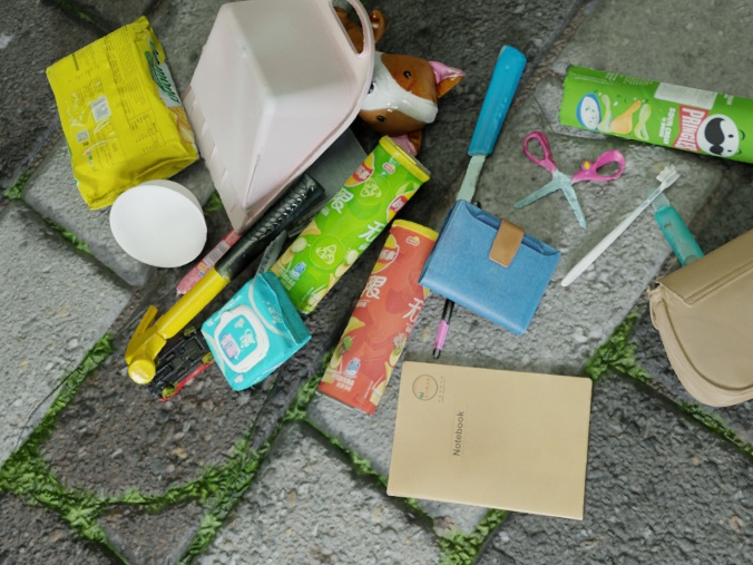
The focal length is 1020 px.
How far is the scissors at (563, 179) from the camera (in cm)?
116.0
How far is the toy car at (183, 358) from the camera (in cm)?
120.4
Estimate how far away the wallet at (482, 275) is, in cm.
111.2
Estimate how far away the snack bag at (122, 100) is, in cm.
130.0
